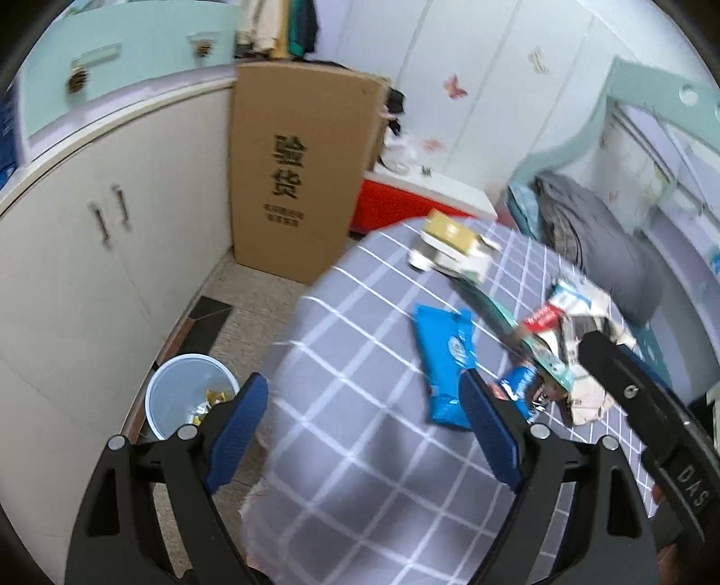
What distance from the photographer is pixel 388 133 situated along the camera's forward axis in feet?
3.565

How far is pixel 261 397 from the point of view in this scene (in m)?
0.104

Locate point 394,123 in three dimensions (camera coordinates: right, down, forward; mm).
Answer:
(152, -821, 1082)

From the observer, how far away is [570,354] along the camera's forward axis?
0.196 metres

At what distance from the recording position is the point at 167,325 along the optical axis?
739 millimetres

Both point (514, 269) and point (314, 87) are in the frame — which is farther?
point (314, 87)

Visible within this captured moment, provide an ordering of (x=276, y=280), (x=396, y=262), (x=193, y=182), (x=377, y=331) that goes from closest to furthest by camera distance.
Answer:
1. (x=377, y=331)
2. (x=396, y=262)
3. (x=193, y=182)
4. (x=276, y=280)

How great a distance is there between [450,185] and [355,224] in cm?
53.5

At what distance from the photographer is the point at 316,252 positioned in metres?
1.020

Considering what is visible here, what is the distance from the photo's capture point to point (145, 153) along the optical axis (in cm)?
41.2

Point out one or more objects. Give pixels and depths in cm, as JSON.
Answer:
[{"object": "round table", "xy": [360, 495], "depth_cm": 12.6}, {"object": "blue packet", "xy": [445, 360], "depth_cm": 18.4}, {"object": "gold-and-white box", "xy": [455, 251], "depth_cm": 24.9}, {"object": "small blue wrapper", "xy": [517, 386], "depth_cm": 17.5}, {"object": "cardboard carton", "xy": [296, 171], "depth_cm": 78.8}, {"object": "pale blue bin", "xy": [184, 400], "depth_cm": 63.6}]

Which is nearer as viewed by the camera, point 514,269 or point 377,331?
point 377,331

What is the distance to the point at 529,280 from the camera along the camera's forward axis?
1.001 feet

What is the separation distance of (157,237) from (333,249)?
615 millimetres

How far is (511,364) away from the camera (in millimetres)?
211

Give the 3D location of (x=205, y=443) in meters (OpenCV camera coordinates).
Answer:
(-0.046, 0.041, 0.064)

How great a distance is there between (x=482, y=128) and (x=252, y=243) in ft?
4.140

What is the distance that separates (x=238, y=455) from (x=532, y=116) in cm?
166.3
